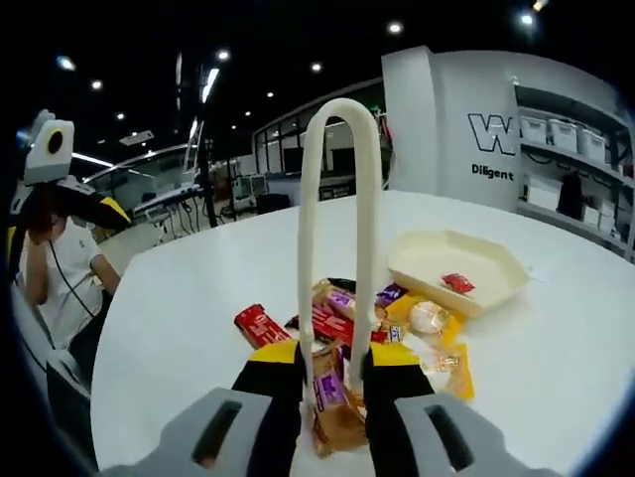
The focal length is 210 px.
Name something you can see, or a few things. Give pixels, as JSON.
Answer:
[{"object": "person", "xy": [54, 258]}]

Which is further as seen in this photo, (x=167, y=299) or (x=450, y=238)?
(x=450, y=238)

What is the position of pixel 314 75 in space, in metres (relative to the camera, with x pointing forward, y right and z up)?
(3.110, -0.304, 3.448)

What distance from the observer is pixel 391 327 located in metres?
0.174

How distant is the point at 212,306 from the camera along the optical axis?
222mm

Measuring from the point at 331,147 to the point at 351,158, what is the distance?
83.0cm

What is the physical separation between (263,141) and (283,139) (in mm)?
724

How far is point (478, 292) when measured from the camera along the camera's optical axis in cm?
20.5

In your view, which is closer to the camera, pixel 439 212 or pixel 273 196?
pixel 439 212

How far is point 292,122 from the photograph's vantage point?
4.465 m

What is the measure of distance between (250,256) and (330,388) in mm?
289

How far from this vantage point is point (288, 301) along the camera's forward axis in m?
0.232

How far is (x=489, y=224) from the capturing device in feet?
1.576

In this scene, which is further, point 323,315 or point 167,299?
point 167,299

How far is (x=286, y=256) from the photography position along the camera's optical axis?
34.9 centimetres

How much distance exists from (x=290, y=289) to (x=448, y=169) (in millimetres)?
2578

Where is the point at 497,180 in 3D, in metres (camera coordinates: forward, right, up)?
(1.697, 1.891, 0.762)

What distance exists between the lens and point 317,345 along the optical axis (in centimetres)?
17.0
